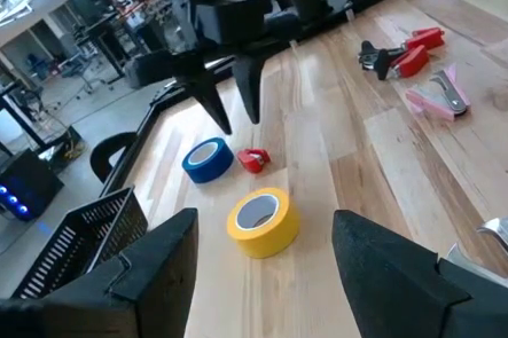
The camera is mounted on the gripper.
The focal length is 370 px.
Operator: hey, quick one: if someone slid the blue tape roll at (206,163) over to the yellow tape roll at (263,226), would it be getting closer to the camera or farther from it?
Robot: Closer
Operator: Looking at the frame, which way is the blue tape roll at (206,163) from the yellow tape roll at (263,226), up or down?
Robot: Up
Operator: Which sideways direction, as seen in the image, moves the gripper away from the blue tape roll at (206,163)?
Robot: Right
